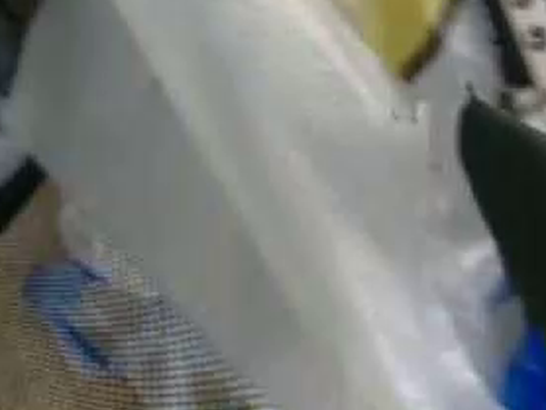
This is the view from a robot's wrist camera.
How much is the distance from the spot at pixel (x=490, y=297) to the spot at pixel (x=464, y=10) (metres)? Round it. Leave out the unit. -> 0.06
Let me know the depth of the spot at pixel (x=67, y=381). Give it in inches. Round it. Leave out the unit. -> 22
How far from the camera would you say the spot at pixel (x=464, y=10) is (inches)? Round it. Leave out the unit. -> 8
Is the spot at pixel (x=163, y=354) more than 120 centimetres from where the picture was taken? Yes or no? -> no
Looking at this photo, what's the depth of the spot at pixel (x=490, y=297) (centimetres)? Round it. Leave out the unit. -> 19
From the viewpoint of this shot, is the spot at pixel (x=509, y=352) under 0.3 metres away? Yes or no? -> yes
